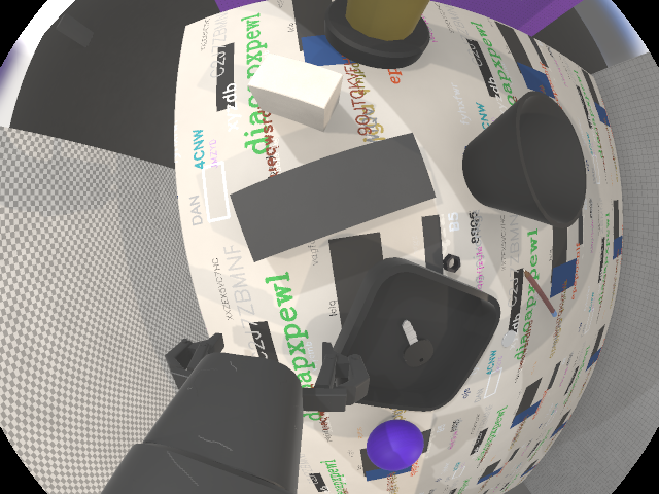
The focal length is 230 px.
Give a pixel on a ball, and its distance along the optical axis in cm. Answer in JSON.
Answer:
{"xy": [394, 445], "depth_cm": 14.6}

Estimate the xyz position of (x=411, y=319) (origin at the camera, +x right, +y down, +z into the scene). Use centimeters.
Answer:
(6.5, 5.7, 17.1)

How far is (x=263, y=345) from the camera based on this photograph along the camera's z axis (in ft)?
0.567

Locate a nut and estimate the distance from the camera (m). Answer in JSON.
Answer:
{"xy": [454, 266], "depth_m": 0.167}

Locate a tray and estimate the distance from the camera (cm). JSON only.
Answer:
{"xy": [431, 319], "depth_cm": 17.2}

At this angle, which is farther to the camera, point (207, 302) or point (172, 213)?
point (172, 213)

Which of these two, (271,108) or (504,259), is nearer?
(271,108)

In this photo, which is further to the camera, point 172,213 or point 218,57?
point 172,213

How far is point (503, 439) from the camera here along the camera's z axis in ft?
0.717

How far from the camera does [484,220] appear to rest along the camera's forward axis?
0.545 ft

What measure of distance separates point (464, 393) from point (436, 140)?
256 mm

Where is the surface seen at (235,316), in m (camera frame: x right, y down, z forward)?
(-0.074, 0.055, 0.169)

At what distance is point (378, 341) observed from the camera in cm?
17.3

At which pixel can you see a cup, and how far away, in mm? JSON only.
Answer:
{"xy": [544, 159], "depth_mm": 121}

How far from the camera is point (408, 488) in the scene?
222 mm

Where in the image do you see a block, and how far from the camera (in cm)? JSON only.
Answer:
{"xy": [332, 195], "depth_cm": 13.4}

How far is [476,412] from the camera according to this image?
19.8cm

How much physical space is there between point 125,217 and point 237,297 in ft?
1.547

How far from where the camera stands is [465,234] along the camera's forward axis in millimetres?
167

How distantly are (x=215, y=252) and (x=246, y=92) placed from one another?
0.419 ft

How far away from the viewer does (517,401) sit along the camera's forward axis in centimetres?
20.4

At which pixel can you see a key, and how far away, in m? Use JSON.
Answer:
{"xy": [416, 347], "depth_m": 0.172}

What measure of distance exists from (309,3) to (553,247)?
355 mm
